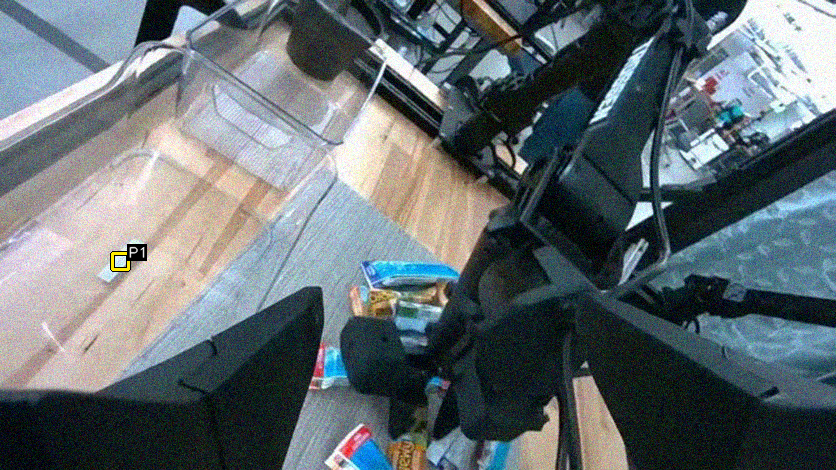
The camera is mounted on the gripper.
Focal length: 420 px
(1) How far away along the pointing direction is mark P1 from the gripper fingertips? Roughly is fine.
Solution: 20 cm
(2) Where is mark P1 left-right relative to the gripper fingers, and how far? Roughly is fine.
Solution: 24 cm to the left
